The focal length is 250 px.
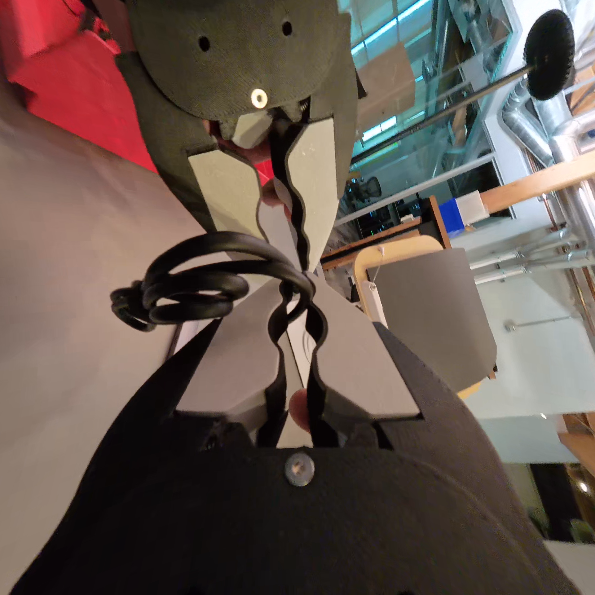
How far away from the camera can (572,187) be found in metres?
2.293

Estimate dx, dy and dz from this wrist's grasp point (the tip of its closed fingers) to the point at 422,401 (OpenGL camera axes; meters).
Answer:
(0.033, -0.043, 0.086)

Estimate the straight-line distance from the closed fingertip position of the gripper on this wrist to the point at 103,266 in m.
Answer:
0.194

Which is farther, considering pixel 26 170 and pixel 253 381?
pixel 26 170

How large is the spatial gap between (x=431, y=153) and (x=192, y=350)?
5.834 metres

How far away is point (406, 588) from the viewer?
0.037 metres

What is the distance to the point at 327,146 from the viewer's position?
122 mm

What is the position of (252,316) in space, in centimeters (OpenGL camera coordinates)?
(-1.7, -0.7, -9.6)

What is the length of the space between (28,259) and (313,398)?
0.237 meters

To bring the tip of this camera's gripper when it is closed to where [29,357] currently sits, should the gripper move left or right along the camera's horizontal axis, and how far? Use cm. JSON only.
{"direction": "left", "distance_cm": 18.3}

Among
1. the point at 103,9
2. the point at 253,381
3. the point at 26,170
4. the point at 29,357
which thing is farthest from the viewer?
the point at 26,170

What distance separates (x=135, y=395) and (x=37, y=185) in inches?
9.60

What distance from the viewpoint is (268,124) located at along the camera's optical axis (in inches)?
4.92

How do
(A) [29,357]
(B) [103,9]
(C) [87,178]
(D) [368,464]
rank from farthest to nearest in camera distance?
(C) [87,178] → (A) [29,357] → (B) [103,9] → (D) [368,464]

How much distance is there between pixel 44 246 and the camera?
0.637 feet

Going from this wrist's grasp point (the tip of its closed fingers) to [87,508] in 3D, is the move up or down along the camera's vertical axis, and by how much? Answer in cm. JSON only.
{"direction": "down", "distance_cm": 5.4}

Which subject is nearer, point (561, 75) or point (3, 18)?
point (3, 18)

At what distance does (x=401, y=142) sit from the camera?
4.746 metres

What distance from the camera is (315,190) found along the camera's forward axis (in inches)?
5.24

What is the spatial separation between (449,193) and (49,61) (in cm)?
553.5

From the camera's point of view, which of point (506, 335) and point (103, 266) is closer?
point (103, 266)

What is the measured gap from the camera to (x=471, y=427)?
6.1 cm

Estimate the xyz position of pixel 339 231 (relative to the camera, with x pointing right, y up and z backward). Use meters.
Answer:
(0.814, 1.279, -4.804)

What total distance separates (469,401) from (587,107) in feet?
13.340

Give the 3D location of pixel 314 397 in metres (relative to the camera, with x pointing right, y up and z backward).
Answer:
(0.005, -0.030, -0.076)

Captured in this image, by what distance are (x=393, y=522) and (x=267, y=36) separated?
0.142m

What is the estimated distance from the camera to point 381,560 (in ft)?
0.128
